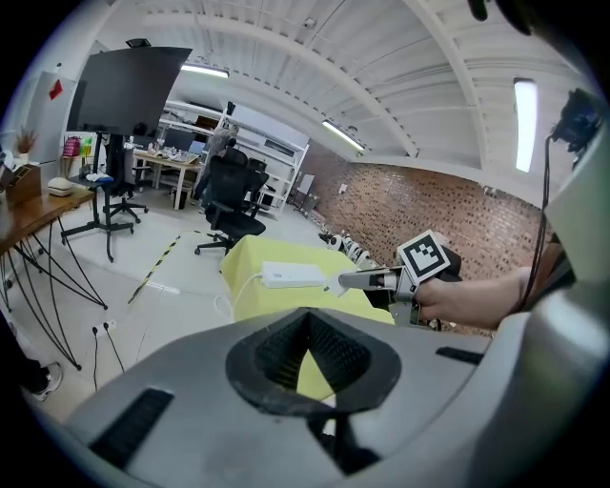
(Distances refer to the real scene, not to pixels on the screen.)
What's the spatial distance between pixel <305, 215> and pixel <382, 184>? Answer: 3.03 meters
What's the spatial distance between pixel <185, 182> and pixel <253, 179>? Answer: 1.93 meters
What's the spatial distance between pixel <388, 217> and pixel <260, 132>? Answer: 3.38 meters
Pixel <305, 215> and pixel <388, 217>: which one is nearer to the camera? Answer: pixel <388, 217>
